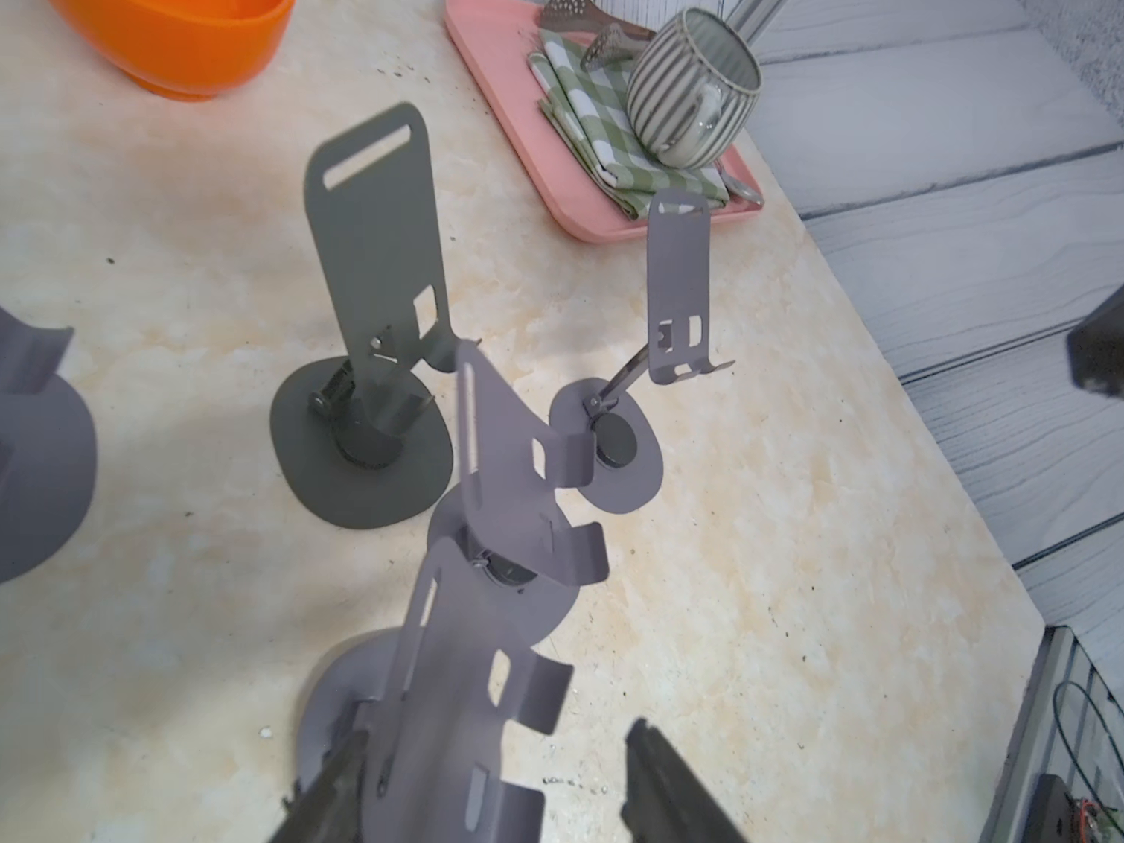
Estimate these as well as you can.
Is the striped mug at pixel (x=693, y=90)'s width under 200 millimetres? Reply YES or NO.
YES.
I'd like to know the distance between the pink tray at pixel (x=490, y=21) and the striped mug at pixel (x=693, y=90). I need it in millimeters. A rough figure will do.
171 millimetres.
